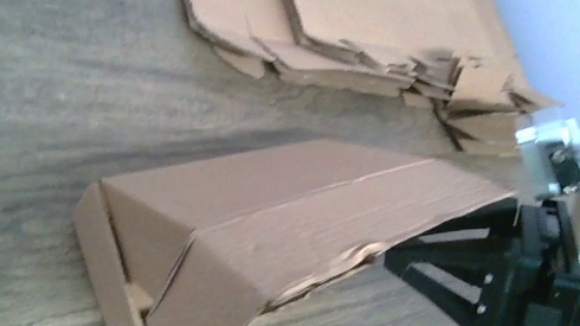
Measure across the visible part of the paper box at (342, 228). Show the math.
Real span ≈ 22.3 cm
Endpoints: (90, 275), (499, 199)
Apparent span = √((499 - 90)² + (275 - 199)²) = 416 px
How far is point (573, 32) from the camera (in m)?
0.685
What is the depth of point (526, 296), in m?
0.250
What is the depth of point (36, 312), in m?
0.250
